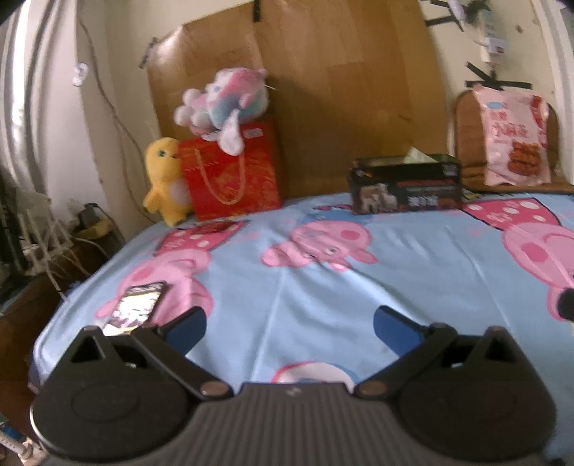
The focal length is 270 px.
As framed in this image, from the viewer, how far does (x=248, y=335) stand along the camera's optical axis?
0.24m

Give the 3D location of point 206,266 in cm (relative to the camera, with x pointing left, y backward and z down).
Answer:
(12.6, -37.3, 2.9)

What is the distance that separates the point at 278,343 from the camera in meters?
0.22

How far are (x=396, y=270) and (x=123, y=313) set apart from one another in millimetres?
338

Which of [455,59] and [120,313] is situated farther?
[455,59]

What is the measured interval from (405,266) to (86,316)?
1.483 ft

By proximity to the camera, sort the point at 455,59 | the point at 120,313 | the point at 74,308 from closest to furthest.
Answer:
the point at 120,313
the point at 74,308
the point at 455,59

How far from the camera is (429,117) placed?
49.9 cm

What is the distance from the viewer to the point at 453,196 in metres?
0.38

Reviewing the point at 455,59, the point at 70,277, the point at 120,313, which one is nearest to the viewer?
the point at 120,313

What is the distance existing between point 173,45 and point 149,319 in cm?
68.4

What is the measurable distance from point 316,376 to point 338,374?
17 mm

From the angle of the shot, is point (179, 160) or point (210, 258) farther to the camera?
point (179, 160)

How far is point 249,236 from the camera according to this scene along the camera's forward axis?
17.35 inches

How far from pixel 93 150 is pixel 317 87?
615mm

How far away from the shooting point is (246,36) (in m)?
0.48

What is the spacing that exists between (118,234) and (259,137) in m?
0.49

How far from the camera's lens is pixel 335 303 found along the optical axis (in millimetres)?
253

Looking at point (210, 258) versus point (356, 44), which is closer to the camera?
point (210, 258)

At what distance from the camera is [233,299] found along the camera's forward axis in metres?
0.29

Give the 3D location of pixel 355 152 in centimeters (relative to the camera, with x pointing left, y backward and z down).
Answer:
(-14.3, -58.2, -21.7)

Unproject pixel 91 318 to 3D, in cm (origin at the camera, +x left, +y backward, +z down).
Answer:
(30.0, -30.1, 10.7)

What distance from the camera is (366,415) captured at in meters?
0.05
